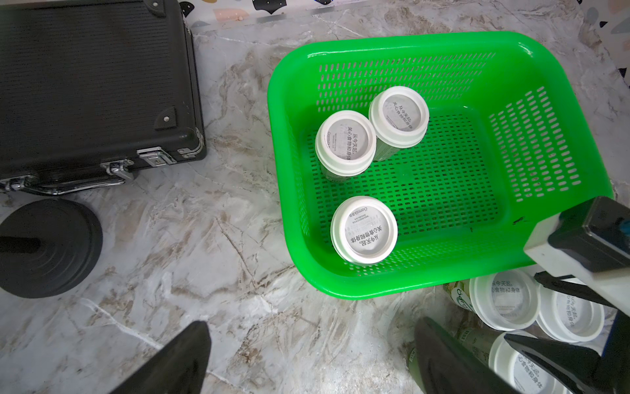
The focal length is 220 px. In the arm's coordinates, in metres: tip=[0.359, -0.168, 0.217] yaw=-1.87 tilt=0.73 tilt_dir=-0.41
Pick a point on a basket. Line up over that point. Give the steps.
Basket: at (375, 283)
Spot straight below the gripper: (295, 286)
Error right in the image ≈ 0.069 m
Error up in the image ≈ 0.009 m
Image right, in the arm's axes = (cos(yaw), sin(yaw)) = (cos(-1.87), sin(-1.87)) = (-0.295, -0.956)
Image up, in the arm's axes = (-sin(yaw), cos(yaw)) = (0.956, -0.295)
Move = error right · image right + error up · image up = 0.069 · (-0.295, -0.956) + 0.009 · (0.956, -0.295) = (-0.012, -0.069) m
Target = tip + move = (0.359, -0.168) + (-0.012, -0.069) = (0.347, -0.237) m
Length of the move = √((-0.012)² + (-0.069)²) = 0.070 m
Lined up before the move (within 0.02 m)? 0.070 ≥ 0.02, so no
